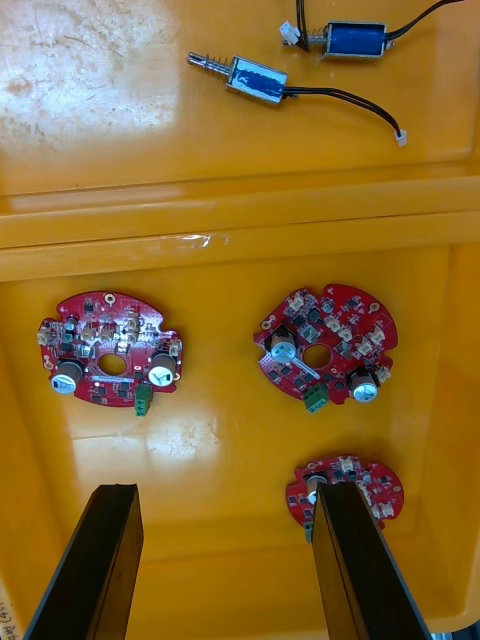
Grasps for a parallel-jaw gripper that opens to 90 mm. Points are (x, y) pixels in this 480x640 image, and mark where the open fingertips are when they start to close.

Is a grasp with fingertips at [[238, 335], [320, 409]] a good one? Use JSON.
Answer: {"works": true}

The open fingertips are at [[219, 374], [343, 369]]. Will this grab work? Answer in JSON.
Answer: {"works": false, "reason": "finger_hits_object"}

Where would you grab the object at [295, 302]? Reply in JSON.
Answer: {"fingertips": [[238, 328], [320, 411]]}

